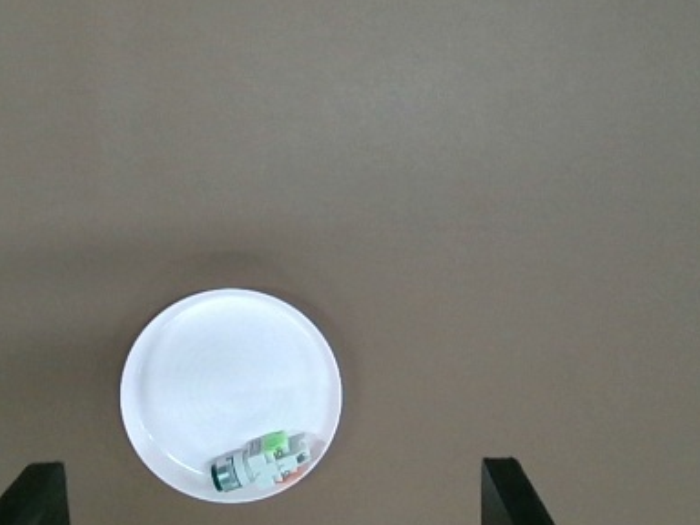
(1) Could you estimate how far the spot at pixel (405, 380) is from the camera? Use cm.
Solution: Maybe 62.2 cm.
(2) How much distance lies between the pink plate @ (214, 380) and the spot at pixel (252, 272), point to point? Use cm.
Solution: Around 9.7 cm.
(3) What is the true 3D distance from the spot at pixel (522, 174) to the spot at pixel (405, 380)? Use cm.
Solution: Roughly 20.3 cm in a straight line.
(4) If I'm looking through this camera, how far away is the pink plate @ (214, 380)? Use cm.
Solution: Maybe 60.3 cm.
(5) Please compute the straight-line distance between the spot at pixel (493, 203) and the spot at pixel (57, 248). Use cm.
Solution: Straight line: 36.9 cm.
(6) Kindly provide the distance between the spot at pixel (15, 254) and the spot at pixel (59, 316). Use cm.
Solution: That's roughly 6.3 cm.
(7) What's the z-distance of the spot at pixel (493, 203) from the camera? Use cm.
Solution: 60.5 cm, roughly.
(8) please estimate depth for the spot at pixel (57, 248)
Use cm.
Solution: It's roughly 57.9 cm from the lens.
